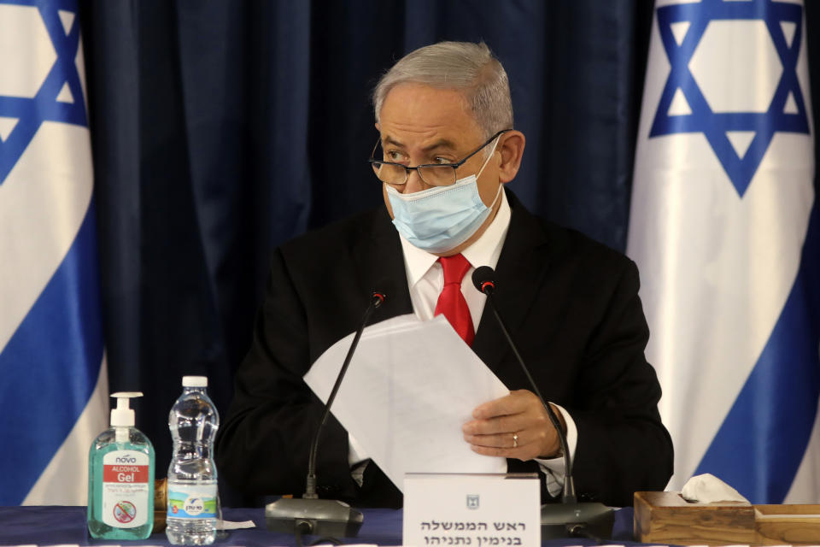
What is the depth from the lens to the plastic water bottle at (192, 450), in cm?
583.1
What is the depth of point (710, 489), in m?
5.845
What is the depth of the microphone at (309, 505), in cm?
580.3
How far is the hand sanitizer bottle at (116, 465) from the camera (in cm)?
577.9
